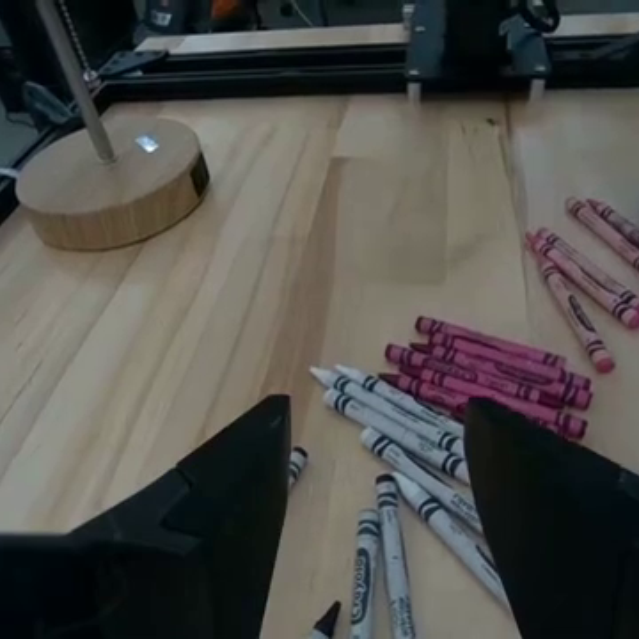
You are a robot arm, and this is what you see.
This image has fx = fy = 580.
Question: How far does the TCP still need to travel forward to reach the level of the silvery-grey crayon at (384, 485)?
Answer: 11 cm.

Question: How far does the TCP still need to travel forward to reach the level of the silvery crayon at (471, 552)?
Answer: 8 cm.

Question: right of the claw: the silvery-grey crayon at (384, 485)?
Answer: Yes.

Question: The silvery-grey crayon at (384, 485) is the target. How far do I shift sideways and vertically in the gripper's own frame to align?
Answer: It's 1 cm to the right and 10 cm down.

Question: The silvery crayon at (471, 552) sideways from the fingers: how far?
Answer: From here, 4 cm to the right.

